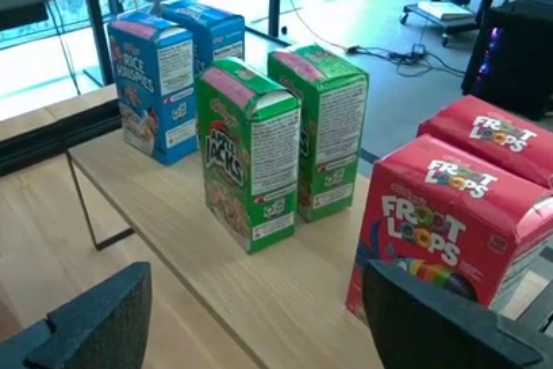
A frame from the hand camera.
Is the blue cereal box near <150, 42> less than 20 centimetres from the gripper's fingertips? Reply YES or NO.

NO

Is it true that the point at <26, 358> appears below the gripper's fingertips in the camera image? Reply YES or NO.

YES

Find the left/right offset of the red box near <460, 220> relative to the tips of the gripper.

right 9.5 centimetres

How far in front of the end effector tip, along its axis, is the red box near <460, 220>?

8.3 centimetres

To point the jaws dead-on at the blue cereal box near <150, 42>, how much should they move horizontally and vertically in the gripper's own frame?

left 6.9 centimetres and up 5.4 centimetres

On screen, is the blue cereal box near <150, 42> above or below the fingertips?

above

